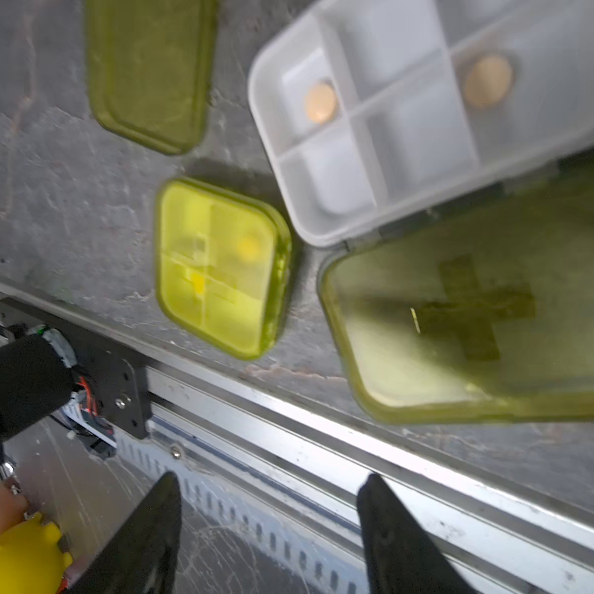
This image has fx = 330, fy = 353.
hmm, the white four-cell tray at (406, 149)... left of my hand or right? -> Right.
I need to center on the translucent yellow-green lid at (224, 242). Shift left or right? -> Left.
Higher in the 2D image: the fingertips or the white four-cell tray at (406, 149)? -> The white four-cell tray at (406, 149).
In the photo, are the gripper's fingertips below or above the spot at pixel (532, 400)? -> Below.
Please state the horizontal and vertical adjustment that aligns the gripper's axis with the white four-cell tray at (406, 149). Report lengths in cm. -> 4.2 centimeters right, 8.0 centimeters up.
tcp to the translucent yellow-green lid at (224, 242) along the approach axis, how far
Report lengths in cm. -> ~7.4 centimeters.
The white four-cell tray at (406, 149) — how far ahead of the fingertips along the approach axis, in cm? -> ~5.5 centimeters.
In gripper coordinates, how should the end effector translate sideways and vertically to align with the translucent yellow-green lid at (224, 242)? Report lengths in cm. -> 2.3 centimeters left, 4.4 centimeters up.
